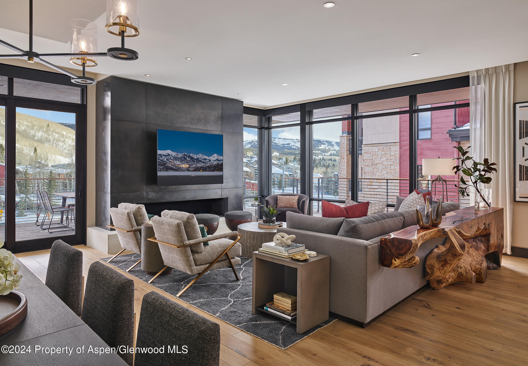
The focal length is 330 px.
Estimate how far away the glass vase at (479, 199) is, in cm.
440.2
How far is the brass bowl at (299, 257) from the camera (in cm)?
259.2
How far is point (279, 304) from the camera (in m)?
2.74
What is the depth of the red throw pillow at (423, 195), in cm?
474.8
